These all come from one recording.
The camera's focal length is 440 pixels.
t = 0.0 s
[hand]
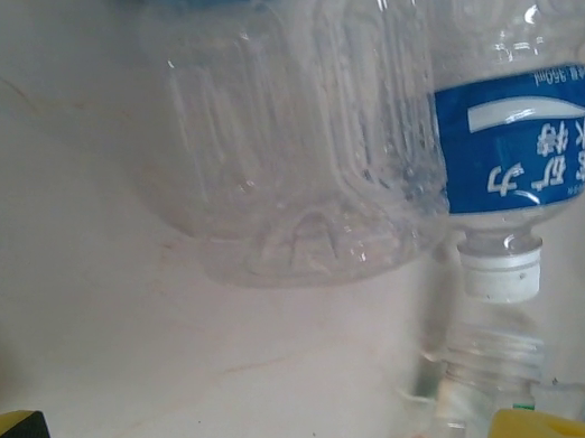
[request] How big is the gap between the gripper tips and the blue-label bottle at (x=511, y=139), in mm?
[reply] 128
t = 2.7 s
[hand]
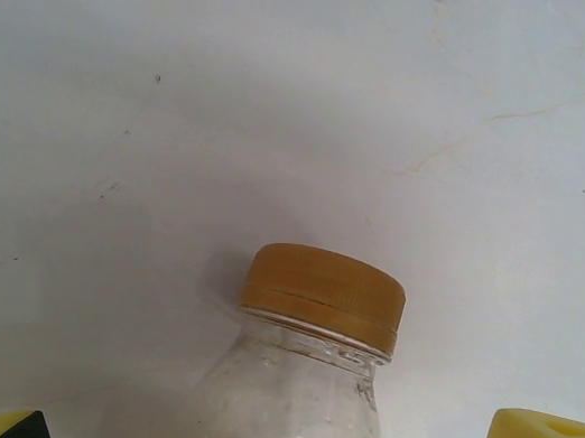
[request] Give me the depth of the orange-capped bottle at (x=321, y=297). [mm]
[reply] 99
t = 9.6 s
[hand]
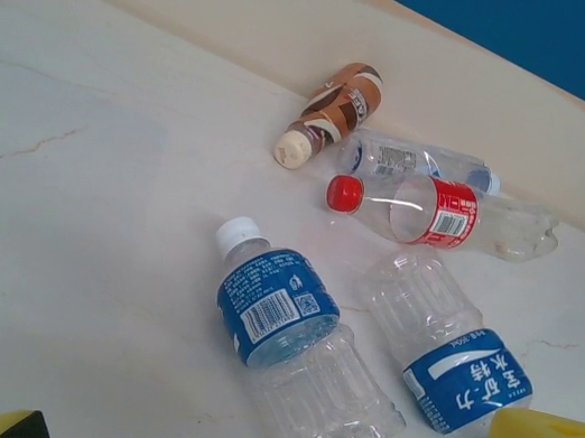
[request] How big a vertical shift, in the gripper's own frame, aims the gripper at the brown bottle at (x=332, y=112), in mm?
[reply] up by 24
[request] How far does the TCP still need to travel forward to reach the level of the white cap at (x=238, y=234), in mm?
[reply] 192
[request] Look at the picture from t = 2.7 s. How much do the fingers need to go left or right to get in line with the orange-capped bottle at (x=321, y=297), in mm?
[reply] right by 12
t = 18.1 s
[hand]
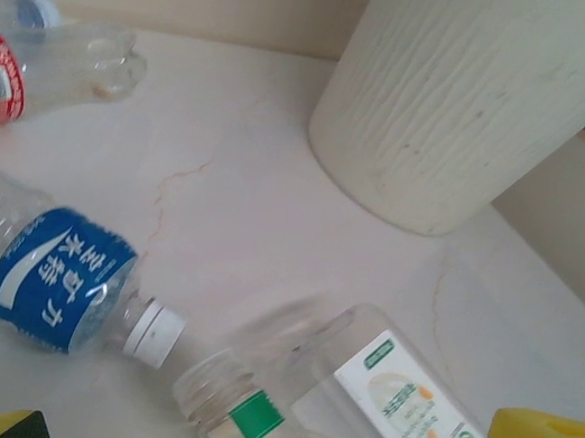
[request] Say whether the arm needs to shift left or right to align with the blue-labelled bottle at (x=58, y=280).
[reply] left
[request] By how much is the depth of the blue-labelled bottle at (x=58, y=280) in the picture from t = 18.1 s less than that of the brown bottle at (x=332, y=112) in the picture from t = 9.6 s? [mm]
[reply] 225
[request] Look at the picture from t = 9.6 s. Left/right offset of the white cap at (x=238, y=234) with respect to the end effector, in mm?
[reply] left by 17
